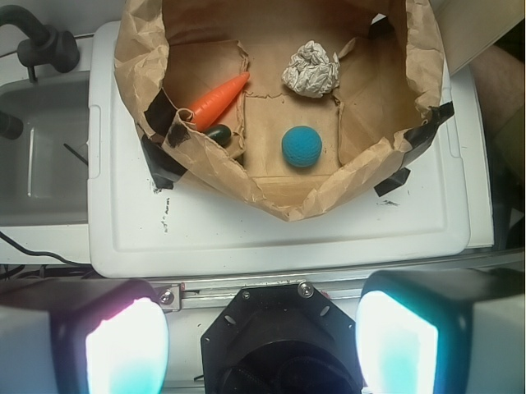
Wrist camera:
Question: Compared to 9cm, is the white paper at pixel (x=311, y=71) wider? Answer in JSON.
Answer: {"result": false}

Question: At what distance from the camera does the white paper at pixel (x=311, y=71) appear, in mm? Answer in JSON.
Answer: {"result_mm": 260}

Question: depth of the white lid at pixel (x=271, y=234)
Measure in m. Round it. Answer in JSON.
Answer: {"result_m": 0.28}

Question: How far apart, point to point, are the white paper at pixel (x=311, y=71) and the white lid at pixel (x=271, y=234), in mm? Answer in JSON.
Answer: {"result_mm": 167}

